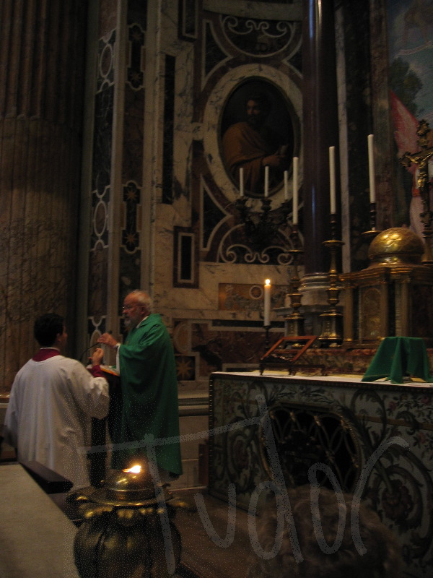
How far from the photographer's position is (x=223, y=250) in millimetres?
6969

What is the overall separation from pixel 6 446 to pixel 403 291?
2840 millimetres

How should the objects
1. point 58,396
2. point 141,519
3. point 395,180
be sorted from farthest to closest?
point 395,180 → point 58,396 → point 141,519

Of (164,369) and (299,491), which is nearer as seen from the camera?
(299,491)

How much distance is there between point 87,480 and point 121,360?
146 cm

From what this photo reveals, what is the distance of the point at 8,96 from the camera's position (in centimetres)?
647

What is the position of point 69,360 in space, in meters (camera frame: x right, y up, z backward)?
(-0.89, -0.43, -3.42)

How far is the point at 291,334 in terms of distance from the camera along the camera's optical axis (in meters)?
5.07

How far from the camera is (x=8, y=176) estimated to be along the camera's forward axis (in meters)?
6.35

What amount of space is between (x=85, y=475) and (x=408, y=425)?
6.34ft

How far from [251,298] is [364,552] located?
6.16m

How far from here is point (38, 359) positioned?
3.43 m

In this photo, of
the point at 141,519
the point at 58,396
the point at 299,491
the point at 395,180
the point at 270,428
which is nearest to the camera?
the point at 299,491

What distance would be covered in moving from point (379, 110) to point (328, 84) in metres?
0.70

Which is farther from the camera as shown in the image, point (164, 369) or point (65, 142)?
point (65, 142)

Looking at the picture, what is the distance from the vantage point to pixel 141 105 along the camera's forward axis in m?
6.70

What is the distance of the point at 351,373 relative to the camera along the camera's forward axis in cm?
415

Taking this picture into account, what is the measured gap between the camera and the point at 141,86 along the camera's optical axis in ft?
22.1

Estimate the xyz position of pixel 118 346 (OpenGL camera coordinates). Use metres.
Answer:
(-0.85, -0.50, -4.85)

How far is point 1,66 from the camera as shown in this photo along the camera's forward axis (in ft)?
21.3

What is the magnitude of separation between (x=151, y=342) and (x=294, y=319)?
129cm

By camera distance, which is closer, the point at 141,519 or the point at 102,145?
the point at 141,519

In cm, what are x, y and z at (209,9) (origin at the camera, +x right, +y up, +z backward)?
(-9, 357, -718)
